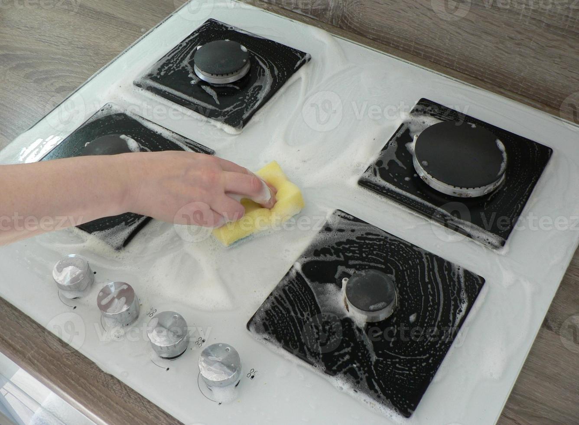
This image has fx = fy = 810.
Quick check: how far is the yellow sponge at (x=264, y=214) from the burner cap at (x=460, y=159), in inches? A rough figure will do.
8 in
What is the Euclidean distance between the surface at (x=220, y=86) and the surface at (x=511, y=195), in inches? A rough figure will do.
14 in
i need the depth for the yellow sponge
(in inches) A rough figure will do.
33 in
